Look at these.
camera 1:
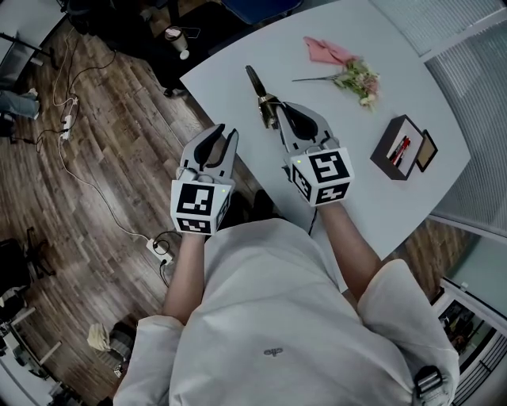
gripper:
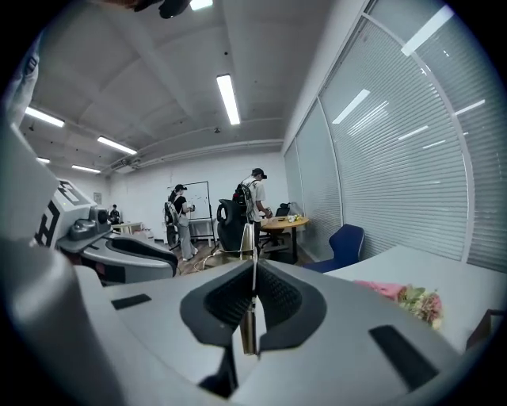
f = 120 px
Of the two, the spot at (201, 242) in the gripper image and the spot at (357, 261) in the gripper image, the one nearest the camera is the spot at (357, 261) in the gripper image.
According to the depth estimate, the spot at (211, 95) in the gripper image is 2.10 m from the camera.
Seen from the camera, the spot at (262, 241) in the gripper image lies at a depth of 3.18 m.
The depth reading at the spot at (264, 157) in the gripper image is 3.54 m.
